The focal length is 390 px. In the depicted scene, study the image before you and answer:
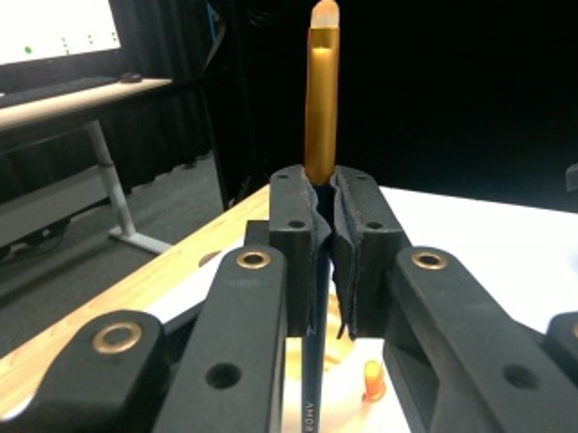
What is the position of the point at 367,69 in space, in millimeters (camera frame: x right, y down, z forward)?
(194, -364, 966)

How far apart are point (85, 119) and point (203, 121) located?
175.7 cm

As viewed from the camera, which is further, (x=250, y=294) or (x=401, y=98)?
(x=401, y=98)

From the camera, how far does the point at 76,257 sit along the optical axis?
71.80 inches

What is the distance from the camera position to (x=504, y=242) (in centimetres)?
45.9

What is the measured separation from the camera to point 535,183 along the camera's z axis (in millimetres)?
808

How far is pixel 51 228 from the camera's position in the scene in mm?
1978

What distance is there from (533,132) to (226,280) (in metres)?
0.882

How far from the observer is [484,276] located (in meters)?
0.408

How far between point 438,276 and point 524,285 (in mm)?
386

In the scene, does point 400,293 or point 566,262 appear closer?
point 400,293

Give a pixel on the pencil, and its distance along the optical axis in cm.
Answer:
(320, 100), 9.4 cm

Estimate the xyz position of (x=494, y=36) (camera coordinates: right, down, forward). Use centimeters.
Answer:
(40.4, -35.4, 76.3)

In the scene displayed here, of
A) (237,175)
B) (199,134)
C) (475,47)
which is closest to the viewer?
(475,47)

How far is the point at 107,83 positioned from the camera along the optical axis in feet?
4.851

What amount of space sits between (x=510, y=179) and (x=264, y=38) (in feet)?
2.776

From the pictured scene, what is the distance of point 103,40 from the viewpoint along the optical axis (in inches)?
63.05

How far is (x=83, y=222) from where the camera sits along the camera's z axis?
2145mm
